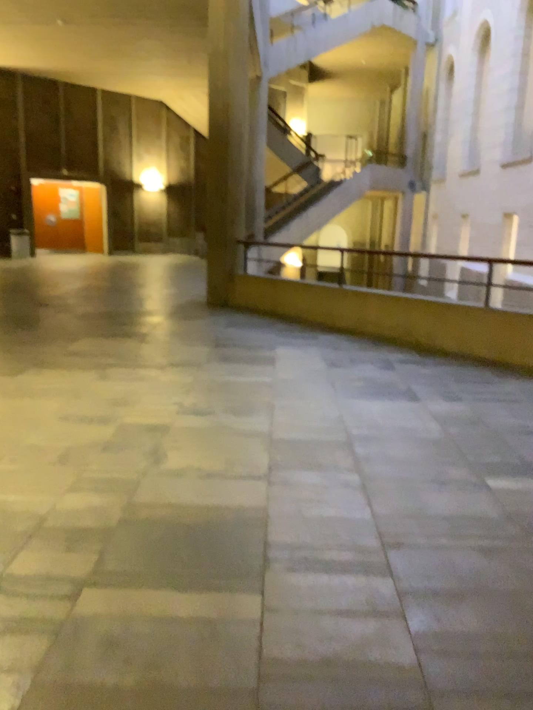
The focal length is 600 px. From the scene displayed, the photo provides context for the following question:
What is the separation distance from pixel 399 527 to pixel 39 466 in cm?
174

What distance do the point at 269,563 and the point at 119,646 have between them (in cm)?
62

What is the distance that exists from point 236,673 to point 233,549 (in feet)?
2.04

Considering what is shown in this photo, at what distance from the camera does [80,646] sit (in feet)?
5.59

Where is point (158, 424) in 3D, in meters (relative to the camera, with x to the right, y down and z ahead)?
(-0.63, 0.46, 3.52)

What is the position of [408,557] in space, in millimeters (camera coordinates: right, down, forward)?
(529, 781, 2213)

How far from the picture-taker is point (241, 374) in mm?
4680

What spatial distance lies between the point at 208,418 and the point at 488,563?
1893mm

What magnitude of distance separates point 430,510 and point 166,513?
3.71ft

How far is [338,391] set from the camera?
14.3 feet

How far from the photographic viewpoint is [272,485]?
278 cm

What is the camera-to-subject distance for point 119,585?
6.55ft

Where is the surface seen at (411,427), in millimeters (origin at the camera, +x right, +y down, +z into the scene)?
(889, 489, 3646)

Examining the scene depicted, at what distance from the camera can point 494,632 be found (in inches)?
71.9

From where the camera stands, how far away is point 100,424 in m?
3.50

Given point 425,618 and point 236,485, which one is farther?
point 236,485

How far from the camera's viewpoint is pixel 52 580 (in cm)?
202

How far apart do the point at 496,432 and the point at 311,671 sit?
7.84 feet

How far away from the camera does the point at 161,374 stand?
458 cm
